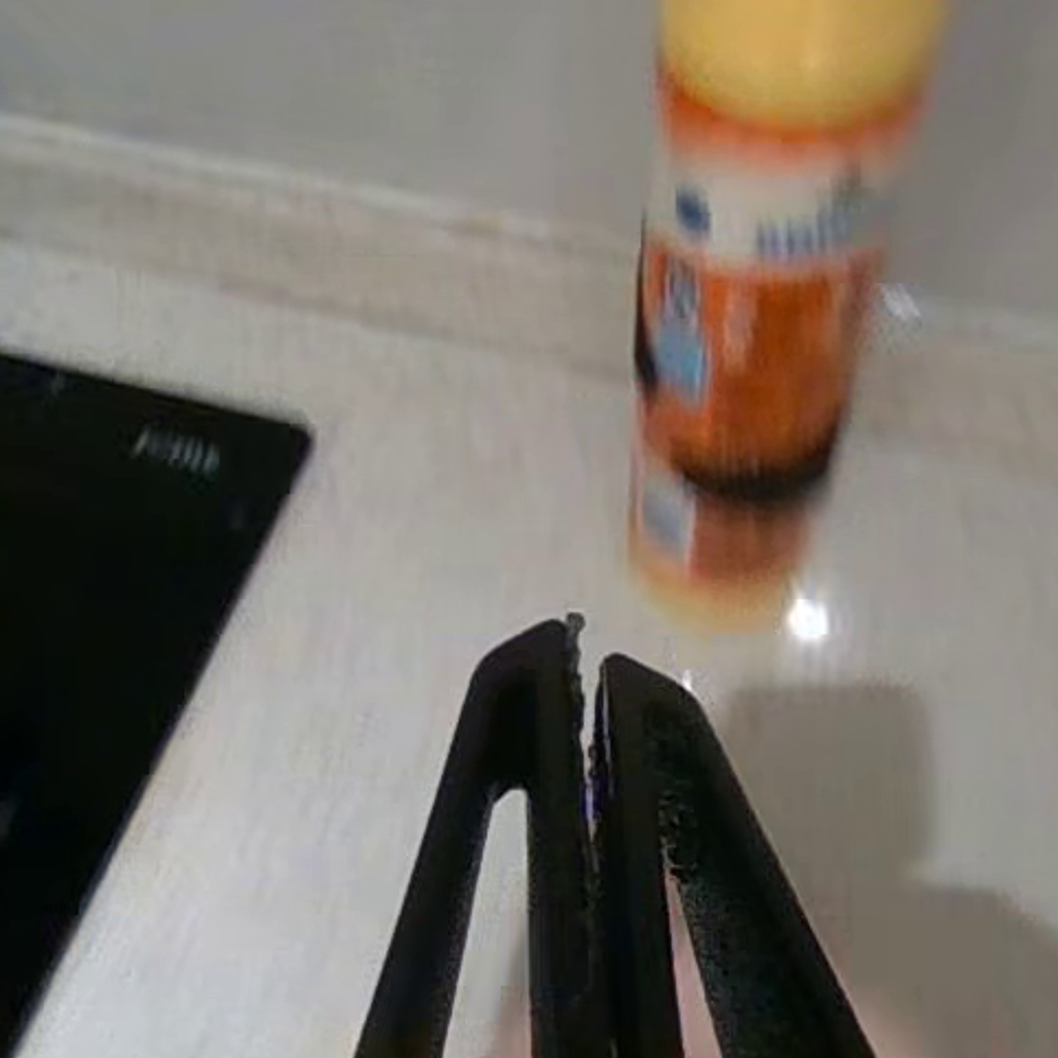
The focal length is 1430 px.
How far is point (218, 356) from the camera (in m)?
0.50
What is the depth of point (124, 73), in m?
0.48
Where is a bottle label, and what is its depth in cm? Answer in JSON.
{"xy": [767, 209], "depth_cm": 30.3}
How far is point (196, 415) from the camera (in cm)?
48.3
